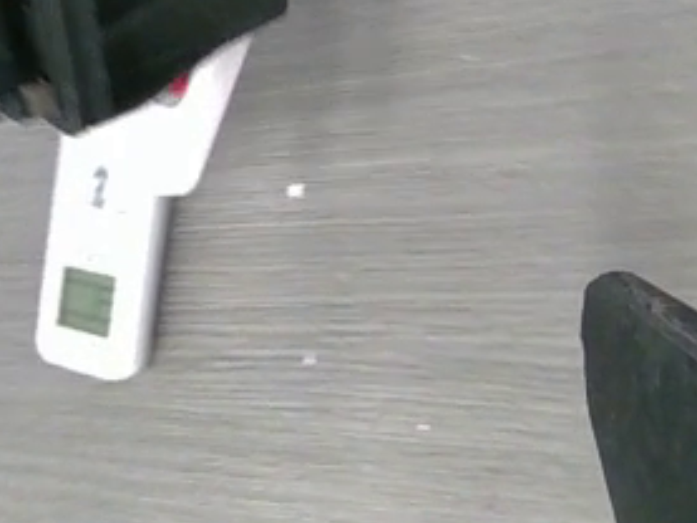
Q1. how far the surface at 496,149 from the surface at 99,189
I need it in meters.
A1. 0.158

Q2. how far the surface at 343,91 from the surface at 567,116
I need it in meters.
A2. 0.084

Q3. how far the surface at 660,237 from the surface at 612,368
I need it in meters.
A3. 0.215

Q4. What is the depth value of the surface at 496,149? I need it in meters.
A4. 0.367

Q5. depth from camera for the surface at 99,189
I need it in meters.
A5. 0.423

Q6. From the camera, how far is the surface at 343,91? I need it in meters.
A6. 0.394

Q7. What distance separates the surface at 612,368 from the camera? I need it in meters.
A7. 0.137

